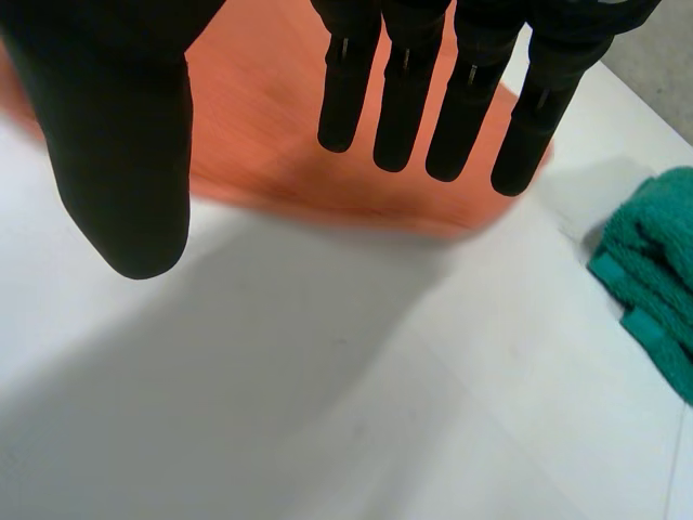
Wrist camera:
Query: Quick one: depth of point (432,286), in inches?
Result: 8.3 in
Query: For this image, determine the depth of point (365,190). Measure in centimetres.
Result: 22.5 cm
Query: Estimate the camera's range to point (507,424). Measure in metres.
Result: 0.187 m
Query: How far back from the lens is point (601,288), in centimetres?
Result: 26.7 cm
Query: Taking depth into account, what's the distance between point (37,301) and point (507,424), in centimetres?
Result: 18.8 cm
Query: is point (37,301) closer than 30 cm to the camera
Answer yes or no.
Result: yes
